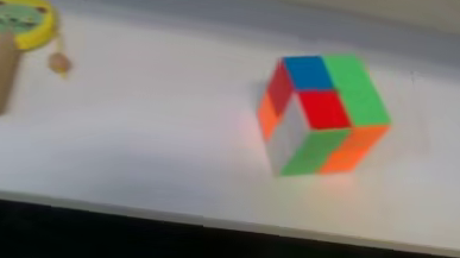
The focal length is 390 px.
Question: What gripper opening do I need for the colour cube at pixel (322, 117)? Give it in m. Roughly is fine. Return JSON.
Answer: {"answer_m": 0.07}

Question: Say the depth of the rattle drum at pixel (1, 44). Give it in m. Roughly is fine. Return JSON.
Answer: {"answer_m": 0.24}

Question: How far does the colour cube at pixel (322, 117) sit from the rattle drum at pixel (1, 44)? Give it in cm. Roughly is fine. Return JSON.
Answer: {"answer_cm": 20}

